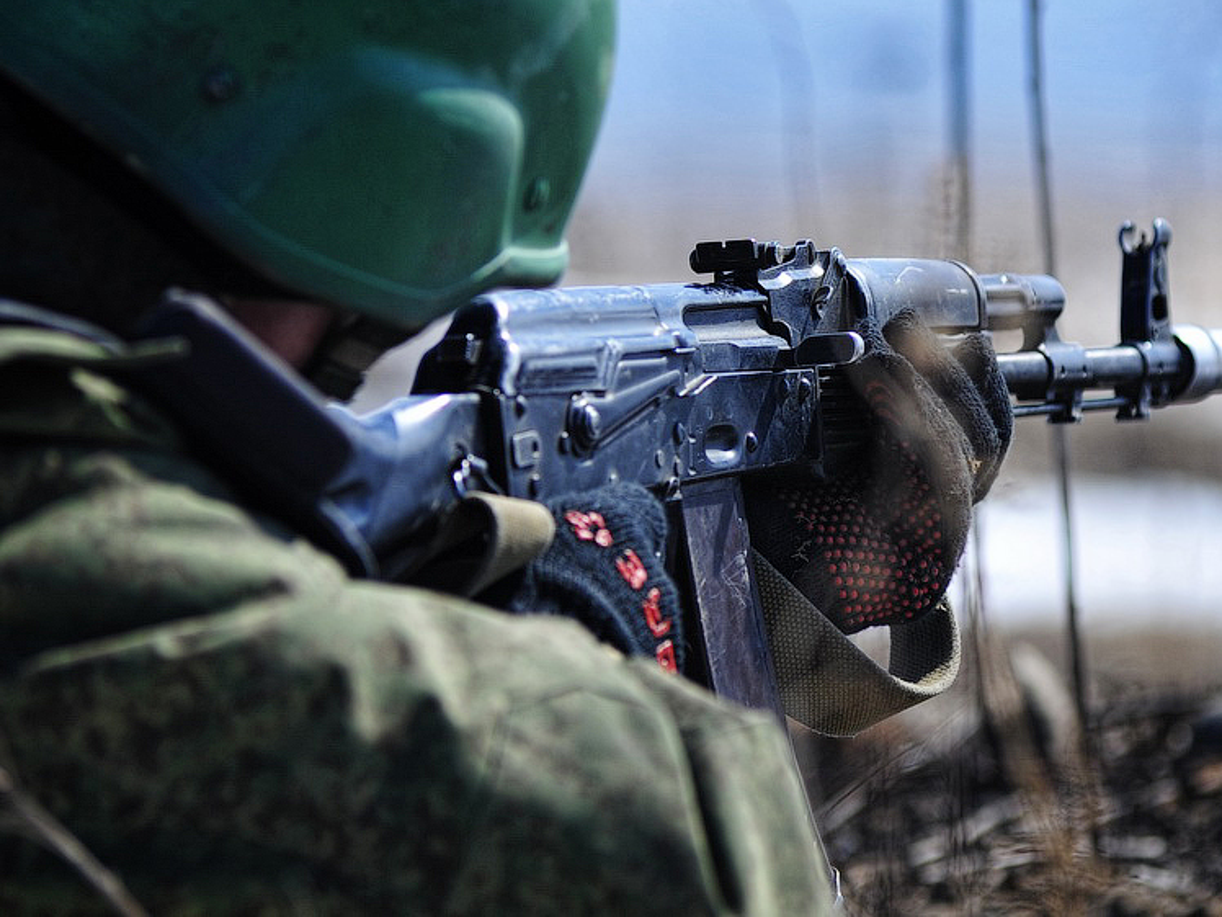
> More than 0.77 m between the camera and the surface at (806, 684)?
yes
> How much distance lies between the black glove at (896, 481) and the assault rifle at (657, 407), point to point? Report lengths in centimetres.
16.7 cm
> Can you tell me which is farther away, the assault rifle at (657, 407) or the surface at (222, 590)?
the assault rifle at (657, 407)
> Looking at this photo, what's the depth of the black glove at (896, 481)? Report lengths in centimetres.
107.9 cm
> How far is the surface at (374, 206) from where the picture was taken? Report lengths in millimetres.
843 mm
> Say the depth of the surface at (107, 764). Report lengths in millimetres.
662 mm
